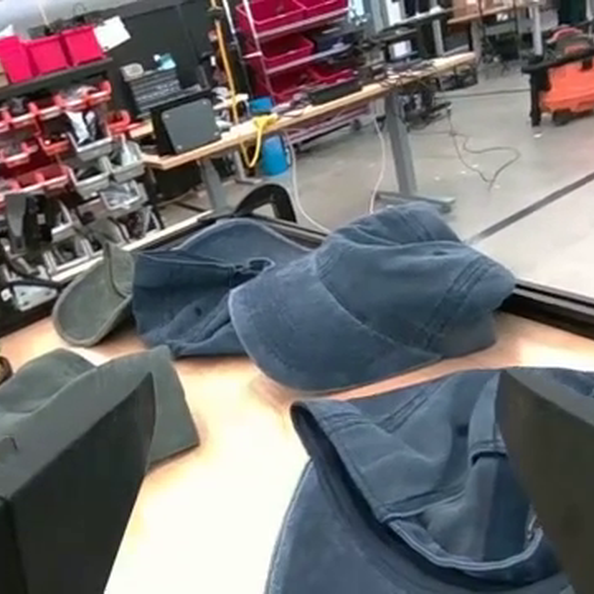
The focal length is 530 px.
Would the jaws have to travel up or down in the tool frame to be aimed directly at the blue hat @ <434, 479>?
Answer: Down.
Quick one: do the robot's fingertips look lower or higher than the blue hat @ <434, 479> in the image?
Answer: Higher.
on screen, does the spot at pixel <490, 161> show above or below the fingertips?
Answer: Above.
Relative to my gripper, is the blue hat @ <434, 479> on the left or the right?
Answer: Right.
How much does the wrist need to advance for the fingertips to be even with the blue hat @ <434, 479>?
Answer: Around 129 mm.
